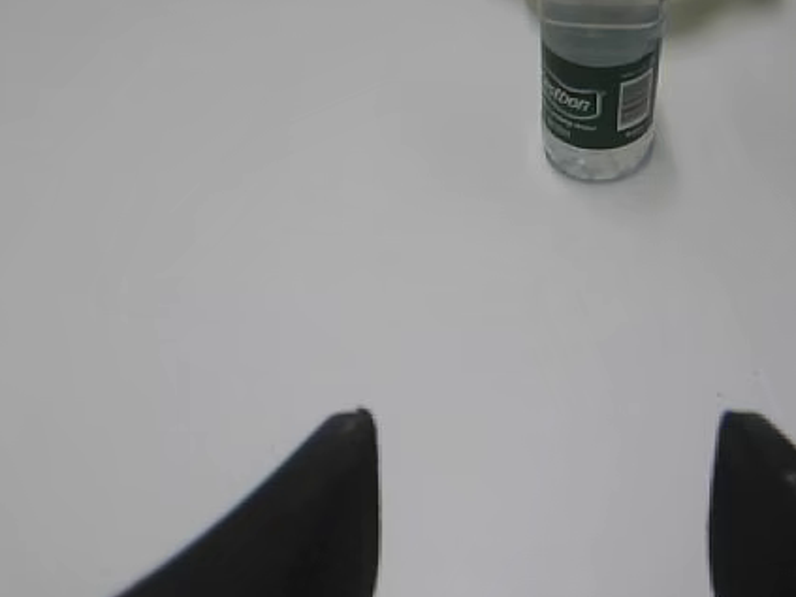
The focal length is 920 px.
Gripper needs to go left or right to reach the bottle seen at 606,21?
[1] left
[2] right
2
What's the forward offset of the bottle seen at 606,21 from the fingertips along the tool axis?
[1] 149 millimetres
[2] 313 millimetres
2
